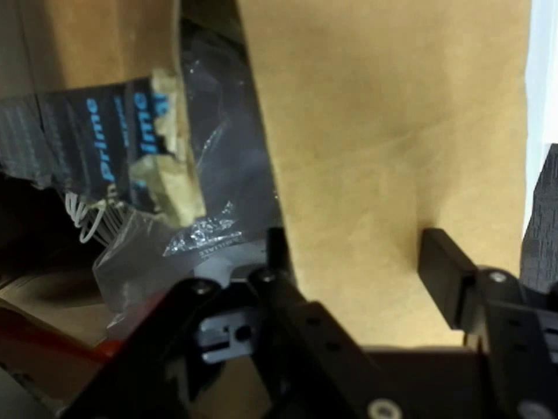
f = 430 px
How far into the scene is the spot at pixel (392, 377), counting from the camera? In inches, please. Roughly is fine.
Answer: Approximately 3 inches.
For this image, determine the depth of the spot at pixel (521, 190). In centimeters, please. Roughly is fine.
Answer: Approximately 17 centimeters.
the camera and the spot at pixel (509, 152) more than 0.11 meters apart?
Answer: Yep.
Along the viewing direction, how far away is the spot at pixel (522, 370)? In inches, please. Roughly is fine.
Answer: Approximately 3 inches.
